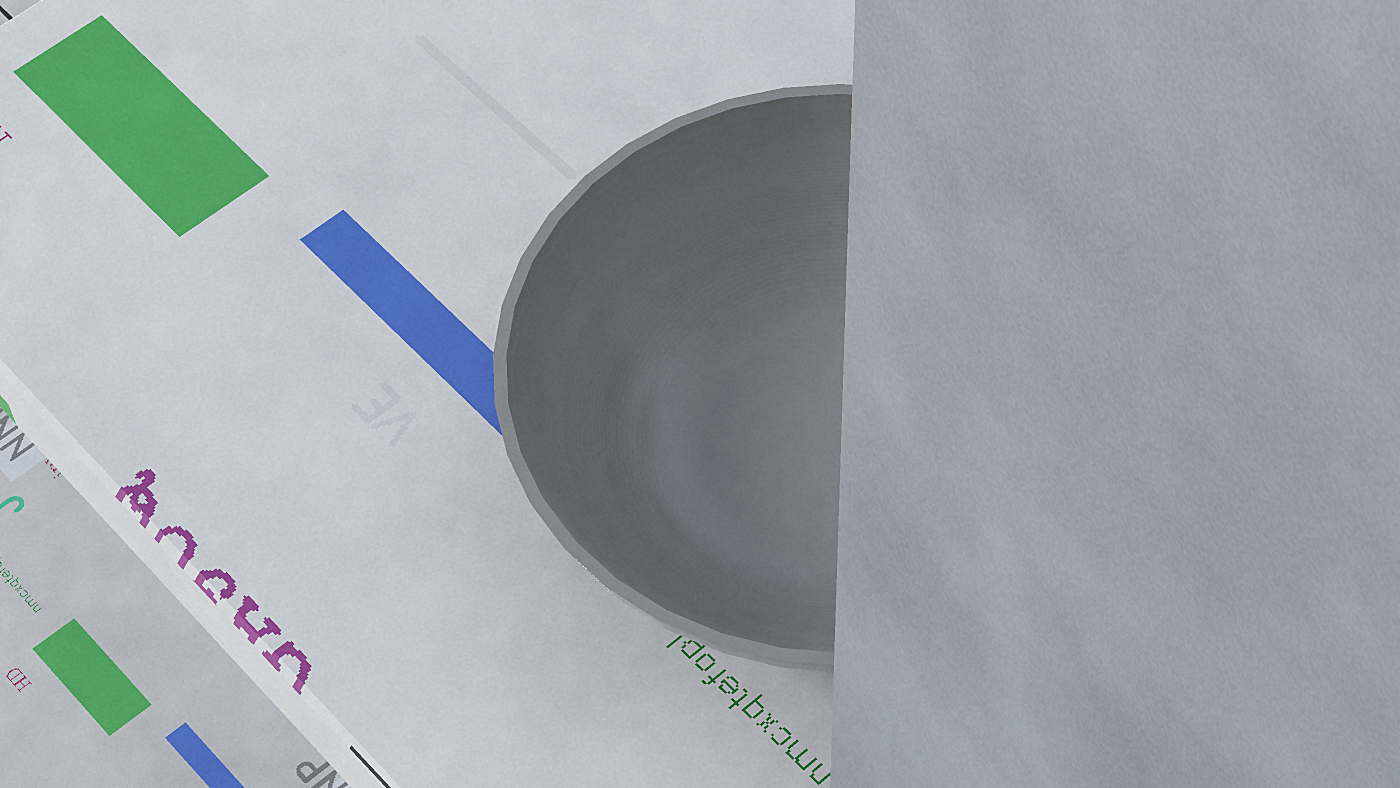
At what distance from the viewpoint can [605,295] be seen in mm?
706

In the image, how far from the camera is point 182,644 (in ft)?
4.480

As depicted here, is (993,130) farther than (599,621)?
No

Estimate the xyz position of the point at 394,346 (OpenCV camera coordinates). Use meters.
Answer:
(-0.074, -0.011, 0.722)

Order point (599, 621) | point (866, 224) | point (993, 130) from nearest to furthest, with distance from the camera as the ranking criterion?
1. point (993, 130)
2. point (866, 224)
3. point (599, 621)

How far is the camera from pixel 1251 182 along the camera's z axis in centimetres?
34.1

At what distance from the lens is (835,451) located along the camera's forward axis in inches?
27.47

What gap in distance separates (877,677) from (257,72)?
0.953 feet

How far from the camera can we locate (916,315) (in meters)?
0.454

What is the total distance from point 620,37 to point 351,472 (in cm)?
14.5

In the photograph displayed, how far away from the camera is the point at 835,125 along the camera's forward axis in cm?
71.7

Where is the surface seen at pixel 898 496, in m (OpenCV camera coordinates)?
(0.033, 0.017, 0.500)

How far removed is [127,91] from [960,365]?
14.85 inches

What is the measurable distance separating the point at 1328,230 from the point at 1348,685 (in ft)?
0.247

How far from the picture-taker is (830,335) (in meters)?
0.716

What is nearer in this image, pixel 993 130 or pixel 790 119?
pixel 993 130

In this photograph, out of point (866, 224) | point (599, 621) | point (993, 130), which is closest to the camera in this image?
point (993, 130)

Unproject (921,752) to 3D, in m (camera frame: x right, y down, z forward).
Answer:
(0.041, 0.067, 0.556)

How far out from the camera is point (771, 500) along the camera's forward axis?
0.691 metres

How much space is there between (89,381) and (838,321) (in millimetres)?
180

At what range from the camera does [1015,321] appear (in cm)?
42.1

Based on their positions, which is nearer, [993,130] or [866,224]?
[993,130]
